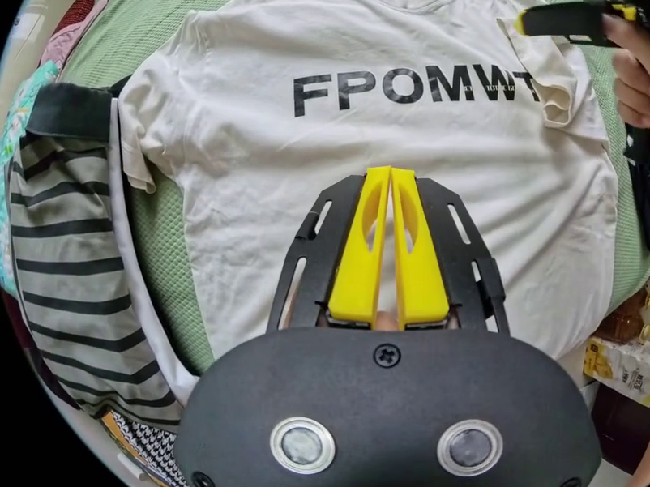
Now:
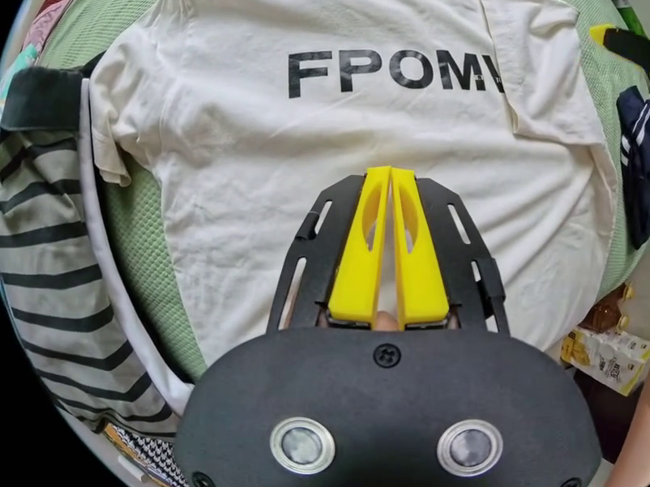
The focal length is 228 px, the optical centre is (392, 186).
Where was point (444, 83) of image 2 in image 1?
[434, 96]
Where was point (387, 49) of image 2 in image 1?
[380, 69]
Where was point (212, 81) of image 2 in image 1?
[229, 103]
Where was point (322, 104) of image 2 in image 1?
[324, 121]
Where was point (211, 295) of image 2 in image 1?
[224, 291]
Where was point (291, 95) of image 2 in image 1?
[296, 114]
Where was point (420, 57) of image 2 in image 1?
[411, 74]
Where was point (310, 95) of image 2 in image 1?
[313, 113]
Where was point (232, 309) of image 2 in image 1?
[241, 305]
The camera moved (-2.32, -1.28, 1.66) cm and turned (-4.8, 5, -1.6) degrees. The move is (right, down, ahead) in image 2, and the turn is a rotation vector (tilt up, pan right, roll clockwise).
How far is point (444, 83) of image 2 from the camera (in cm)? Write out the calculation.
In image 1: (434, 96)
Lens distortion: too large to triangulate
Depth ~ 20.8 cm
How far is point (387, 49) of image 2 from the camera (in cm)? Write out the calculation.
In image 1: (380, 69)
Lens distortion: too large to triangulate
Depth ~ 19.5 cm
